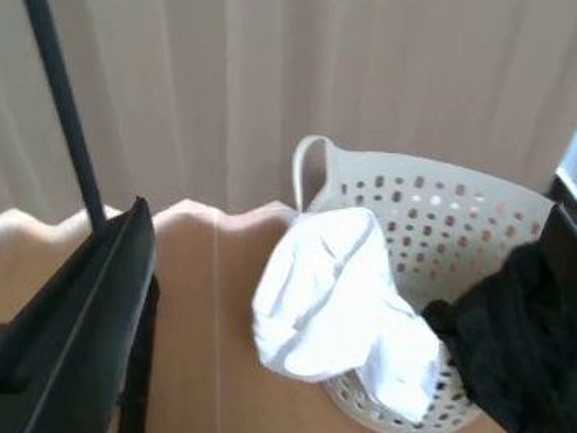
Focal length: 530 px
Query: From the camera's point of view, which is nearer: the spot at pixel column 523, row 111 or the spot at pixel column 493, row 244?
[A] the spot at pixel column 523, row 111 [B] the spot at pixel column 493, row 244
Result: B
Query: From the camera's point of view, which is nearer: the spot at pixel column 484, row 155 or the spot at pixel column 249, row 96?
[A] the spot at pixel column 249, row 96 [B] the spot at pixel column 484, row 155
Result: A
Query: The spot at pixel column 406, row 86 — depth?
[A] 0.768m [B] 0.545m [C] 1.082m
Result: C
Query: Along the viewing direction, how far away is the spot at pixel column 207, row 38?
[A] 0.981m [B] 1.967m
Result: A
